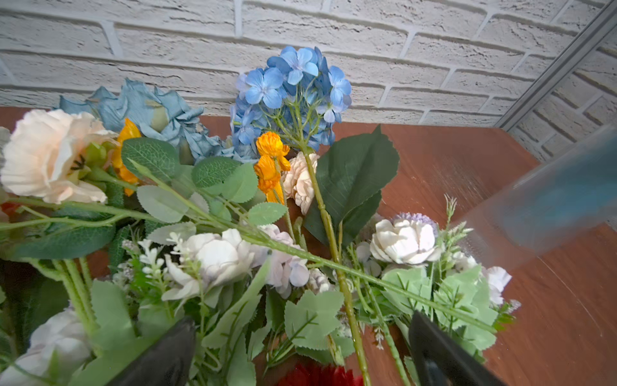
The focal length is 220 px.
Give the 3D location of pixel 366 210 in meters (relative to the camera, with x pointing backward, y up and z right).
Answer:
(-0.232, -0.010, 0.068)

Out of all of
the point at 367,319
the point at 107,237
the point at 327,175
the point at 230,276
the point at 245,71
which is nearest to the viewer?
the point at 230,276

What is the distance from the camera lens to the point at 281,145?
10.48 inches

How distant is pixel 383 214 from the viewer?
13.32 inches

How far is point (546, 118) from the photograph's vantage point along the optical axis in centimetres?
55.3

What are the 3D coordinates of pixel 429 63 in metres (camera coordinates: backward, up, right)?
(-0.448, 0.267, 0.263)

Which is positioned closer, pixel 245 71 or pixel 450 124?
pixel 245 71

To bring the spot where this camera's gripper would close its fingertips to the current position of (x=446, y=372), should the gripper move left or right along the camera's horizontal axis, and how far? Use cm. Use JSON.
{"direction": "right", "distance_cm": 4.7}

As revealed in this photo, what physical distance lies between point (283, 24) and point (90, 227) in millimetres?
358

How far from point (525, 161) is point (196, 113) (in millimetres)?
710

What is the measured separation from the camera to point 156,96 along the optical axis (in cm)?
21.4

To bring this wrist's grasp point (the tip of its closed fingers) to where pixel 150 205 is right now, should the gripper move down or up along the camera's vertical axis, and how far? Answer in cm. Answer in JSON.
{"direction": "up", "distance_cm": 4.8}

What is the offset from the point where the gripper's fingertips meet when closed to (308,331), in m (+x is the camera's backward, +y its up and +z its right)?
(-0.092, -0.054, 0.005)

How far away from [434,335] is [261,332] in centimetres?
15.4

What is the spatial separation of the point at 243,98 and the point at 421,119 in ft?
1.58

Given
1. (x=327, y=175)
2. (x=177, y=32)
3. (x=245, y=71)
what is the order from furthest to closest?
(x=245, y=71)
(x=177, y=32)
(x=327, y=175)

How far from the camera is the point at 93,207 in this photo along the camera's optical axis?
0.16 meters

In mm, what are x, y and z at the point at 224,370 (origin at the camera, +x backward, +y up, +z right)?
(-150, -109, -55)

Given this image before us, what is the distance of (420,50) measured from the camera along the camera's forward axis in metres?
0.42

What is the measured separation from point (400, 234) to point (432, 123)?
508mm

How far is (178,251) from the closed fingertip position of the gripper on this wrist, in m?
0.09

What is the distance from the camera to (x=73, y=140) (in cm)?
14.4

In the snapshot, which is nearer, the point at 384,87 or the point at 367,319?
the point at 367,319

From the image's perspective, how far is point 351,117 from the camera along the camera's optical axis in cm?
50.0

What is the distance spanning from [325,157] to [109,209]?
217 mm

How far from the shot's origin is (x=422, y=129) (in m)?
0.51

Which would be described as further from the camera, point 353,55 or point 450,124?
point 450,124
